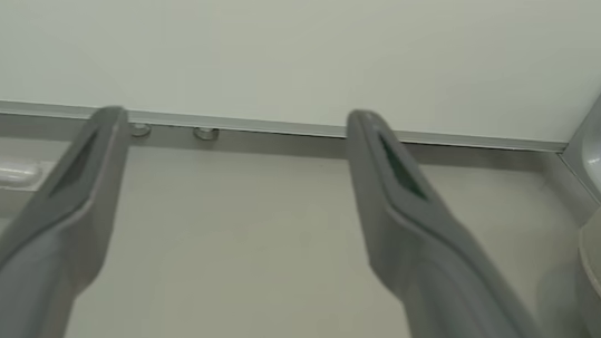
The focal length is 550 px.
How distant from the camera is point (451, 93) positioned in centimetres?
78.1

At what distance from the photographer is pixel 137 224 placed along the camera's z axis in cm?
67.7

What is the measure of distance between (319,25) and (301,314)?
0.343 m

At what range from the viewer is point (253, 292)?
25.69 inches

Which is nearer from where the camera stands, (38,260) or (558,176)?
(38,260)

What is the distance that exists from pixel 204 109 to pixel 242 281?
22.8cm

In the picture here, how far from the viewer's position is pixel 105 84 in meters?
0.660

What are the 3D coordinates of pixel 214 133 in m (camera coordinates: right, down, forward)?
(-0.129, -0.056, 0.822)

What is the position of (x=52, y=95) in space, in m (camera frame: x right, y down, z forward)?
(-0.316, -0.093, 0.657)

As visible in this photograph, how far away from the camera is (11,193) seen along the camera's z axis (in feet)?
2.144

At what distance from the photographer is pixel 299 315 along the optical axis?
25.49 inches

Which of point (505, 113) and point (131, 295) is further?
point (505, 113)

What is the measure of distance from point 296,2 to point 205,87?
16.3 cm

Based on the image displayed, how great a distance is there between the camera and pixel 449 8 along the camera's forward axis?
0.683 metres

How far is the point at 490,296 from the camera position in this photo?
7.4 cm

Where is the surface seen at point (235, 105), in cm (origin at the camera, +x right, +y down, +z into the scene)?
(-8.5, -8.7, 72.5)

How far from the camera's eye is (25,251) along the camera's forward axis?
0.069 metres

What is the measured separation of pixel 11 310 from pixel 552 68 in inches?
32.68

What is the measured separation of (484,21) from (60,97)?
1.816 ft

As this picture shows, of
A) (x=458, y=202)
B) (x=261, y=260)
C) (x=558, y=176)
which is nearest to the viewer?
(x=261, y=260)

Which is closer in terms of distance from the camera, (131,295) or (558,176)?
(131,295)

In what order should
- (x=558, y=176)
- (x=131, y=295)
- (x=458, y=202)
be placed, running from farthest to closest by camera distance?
(x=558, y=176) > (x=458, y=202) > (x=131, y=295)

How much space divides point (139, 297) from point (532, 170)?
2.208 ft
